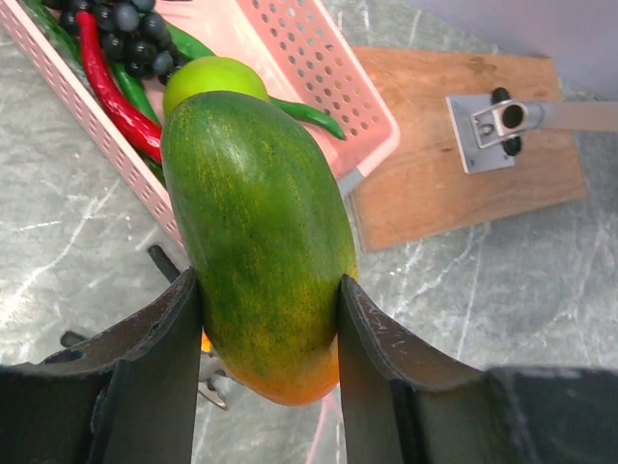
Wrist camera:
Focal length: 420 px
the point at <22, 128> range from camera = 29.7 centimeters
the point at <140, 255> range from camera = 32.6 centimeters
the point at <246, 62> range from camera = 39.5 centimeters
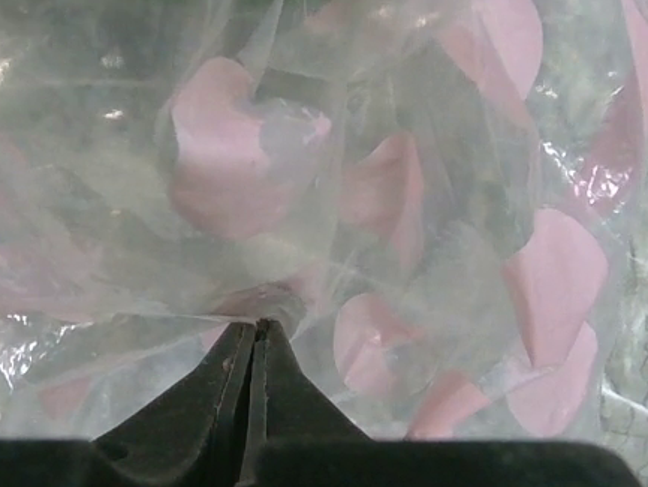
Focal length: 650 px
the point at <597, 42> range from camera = 18.5 centimeters
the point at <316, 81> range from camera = 18.1 centimeters
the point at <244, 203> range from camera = 18.0 centimeters
